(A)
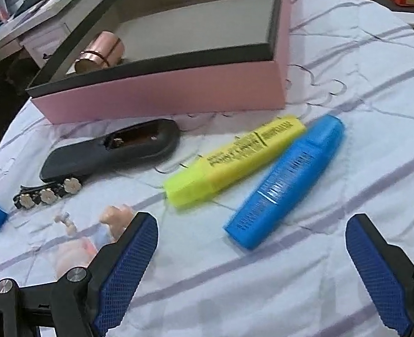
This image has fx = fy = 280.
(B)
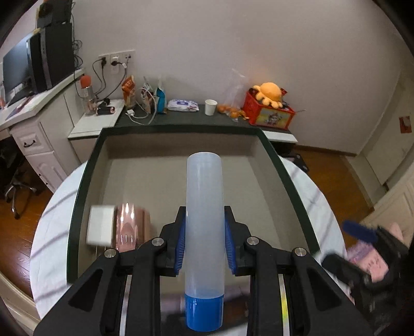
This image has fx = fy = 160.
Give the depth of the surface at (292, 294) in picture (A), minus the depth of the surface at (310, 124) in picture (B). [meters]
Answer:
-1.181 meters.
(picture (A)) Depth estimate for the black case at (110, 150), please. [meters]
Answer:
0.227 meters.
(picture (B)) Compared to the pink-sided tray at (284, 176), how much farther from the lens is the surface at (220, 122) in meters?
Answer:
0.723 meters.
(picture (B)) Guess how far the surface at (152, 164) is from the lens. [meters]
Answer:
0.254 meters.
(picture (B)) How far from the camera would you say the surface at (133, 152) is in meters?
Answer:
0.255 meters.
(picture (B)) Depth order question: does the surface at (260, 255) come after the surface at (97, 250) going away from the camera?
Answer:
No.
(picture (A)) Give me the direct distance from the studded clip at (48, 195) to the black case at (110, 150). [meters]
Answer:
0.080 meters.
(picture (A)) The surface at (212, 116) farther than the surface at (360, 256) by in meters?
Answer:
0.132 meters.
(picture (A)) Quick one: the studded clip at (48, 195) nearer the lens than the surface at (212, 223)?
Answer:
No.
